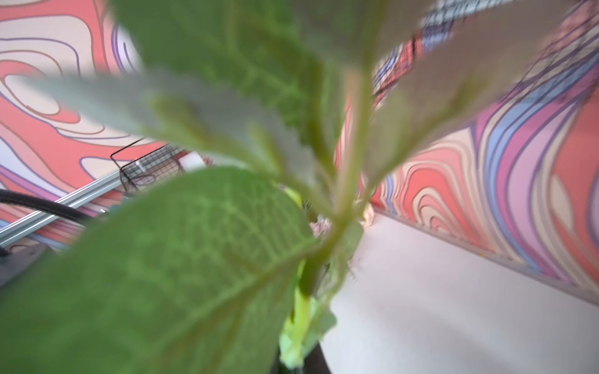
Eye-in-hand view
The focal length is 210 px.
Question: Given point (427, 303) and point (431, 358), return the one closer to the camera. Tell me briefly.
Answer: Point (431, 358), I think.

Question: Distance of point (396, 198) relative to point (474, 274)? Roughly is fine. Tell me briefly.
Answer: I get 24 centimetres.

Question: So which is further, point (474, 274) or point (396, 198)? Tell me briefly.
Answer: I'd go with point (396, 198).

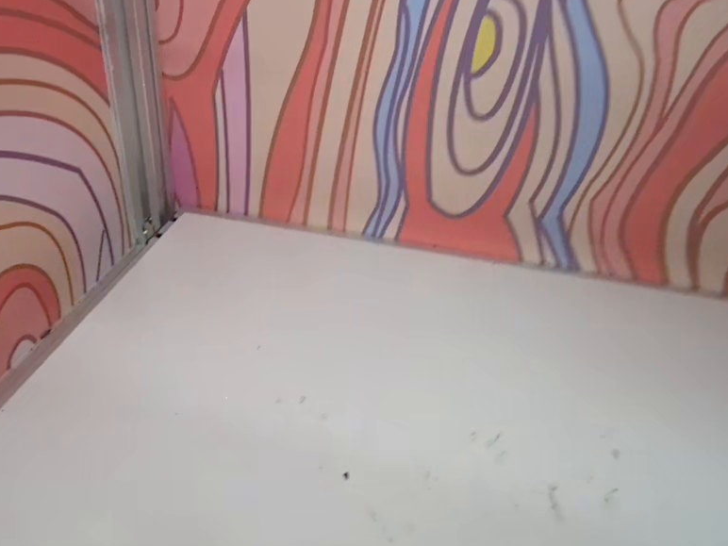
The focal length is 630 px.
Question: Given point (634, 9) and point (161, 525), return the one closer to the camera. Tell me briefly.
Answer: Point (161, 525), I think.

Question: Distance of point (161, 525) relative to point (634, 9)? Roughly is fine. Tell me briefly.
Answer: I get 41 centimetres.

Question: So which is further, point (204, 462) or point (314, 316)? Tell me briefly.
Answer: I'd go with point (314, 316).

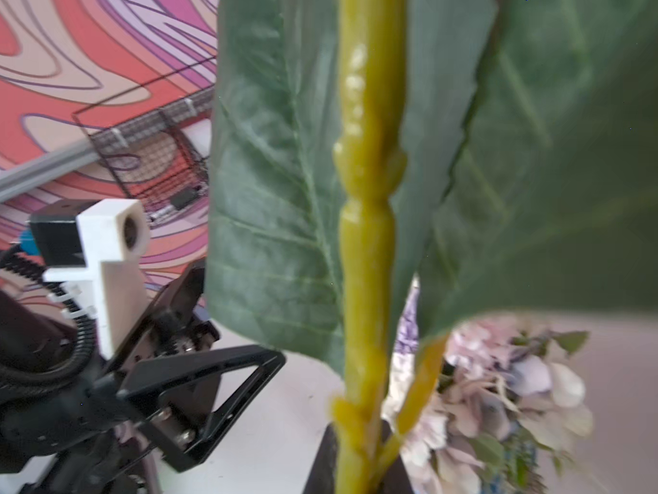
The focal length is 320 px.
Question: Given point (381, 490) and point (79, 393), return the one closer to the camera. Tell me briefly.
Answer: Point (381, 490), I think.

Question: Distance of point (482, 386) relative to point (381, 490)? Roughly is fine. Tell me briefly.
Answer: I get 11 centimetres.

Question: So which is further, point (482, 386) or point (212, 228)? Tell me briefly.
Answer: I'd go with point (482, 386).

